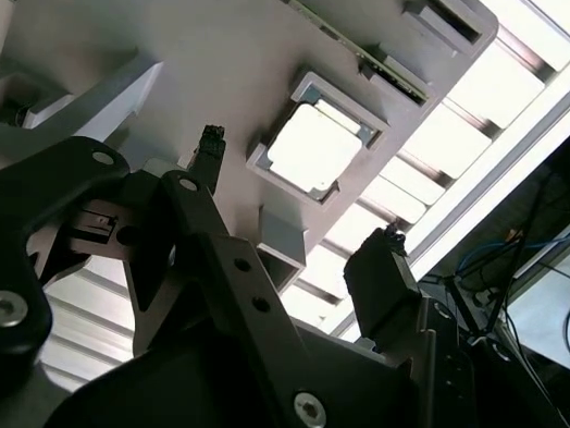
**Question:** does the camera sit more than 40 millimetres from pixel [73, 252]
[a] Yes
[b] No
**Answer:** a

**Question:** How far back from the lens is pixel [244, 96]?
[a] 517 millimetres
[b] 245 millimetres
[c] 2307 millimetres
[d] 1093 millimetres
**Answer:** b

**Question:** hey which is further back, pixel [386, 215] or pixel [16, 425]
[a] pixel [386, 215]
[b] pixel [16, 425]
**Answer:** a

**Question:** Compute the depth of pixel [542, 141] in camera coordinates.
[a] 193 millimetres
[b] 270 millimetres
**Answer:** b

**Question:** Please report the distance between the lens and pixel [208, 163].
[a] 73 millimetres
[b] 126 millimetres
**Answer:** b

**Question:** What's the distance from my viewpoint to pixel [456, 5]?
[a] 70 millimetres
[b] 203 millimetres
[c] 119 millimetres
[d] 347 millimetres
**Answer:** b

